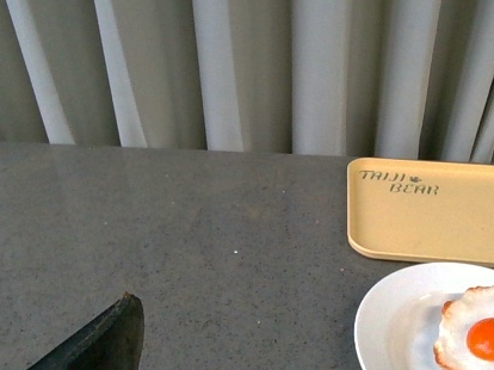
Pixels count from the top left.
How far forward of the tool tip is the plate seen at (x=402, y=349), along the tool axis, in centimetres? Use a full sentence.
To be level with the plate seen at (x=402, y=349), the gripper must still advance 20.9 cm.

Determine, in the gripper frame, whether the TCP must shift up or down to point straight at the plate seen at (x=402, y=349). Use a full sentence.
To aim directly at the plate seen at (x=402, y=349), the end effector must shift, in its own frame, down.

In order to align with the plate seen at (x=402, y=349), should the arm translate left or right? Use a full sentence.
In the photo, the plate seen at (x=402, y=349) is found to the right of the gripper.

